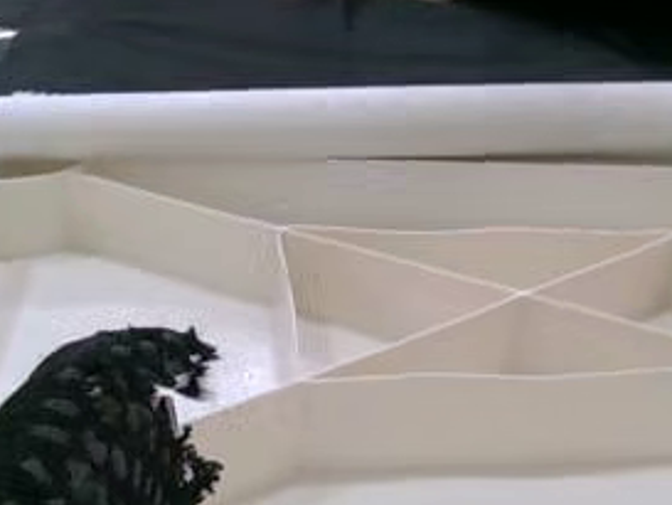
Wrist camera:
Input: Need depth of the spot at (417, 227) from the camera. Round it. Answer in a sentence.
Output: The estimated depth of the spot at (417, 227) from the camera is 17 inches.
Input: Measure the straight-line distance from the spot at (505, 1) to the spot at (572, 484). Round it. Answer in a sentence.
Output: The vector from the spot at (505, 1) to the spot at (572, 484) has a length of 26 inches.
Input: What's the distance from my viewpoint to the spot at (240, 230)? Round it. Answer in a sentence.
Output: From the viewpoint of this photo, the spot at (240, 230) is 14 inches away.
Input: Work out which of the spot at (505, 1) and the spot at (572, 484) is closer to the camera. Answer in a sentence.
Output: Depth-wise, of the spot at (505, 1) and the spot at (572, 484), the nearer is the spot at (572, 484).
Input: Verify: the spot at (555, 124) has smaller depth from the camera than the spot at (13, 353).
Output: no
Input: Distance, the spot at (13, 353) to the spot at (417, 227)? Round it. Answer in a sentence.
Output: Between the spot at (13, 353) and the spot at (417, 227), the distance is 7 inches.
Input: Quick one: depth of the spot at (176, 272)? Round it. Answer in a sentence.
Output: Along the camera's viewing axis, the spot at (176, 272) is 15 inches out.
